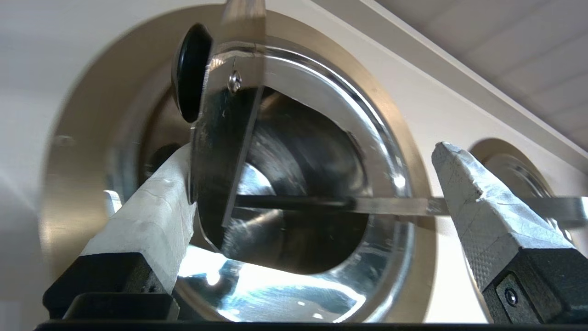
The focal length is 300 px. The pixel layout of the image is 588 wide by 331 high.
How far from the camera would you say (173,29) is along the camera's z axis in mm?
220

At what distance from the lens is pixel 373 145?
0.287m

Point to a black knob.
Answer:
[190,72]

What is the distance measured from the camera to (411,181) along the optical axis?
0.290 meters

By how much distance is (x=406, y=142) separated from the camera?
0.981 ft
